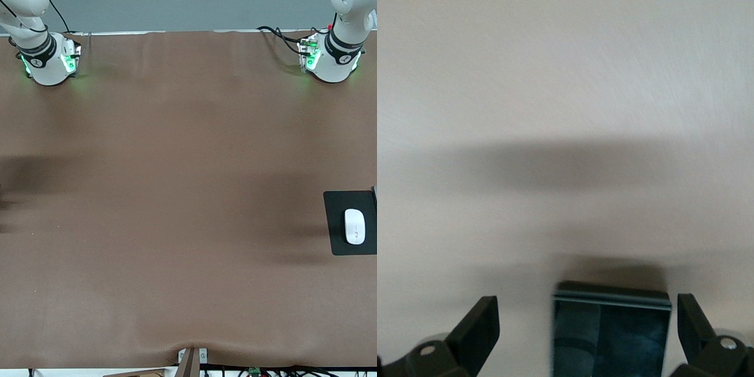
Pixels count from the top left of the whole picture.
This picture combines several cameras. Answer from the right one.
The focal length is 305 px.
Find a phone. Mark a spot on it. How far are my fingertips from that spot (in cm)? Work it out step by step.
Where the fingertips would meet: at (588, 300), depth ≈ 16.4 cm
Phone: at (610, 330), depth ≈ 17.3 cm
Ahead = object depth - fingertip depth = 17.3 - 16.4 = 0.9 cm
Right of the fingertips ≈ 1.2 cm
Down from the fingertips ≈ 2.1 cm
Straight-line distance = √(ahead² + right² + down²) = √(0.9² + 1.2² + 2.1²) = 2.6 cm
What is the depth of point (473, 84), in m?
0.163
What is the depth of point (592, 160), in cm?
17.0
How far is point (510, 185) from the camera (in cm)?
17.5
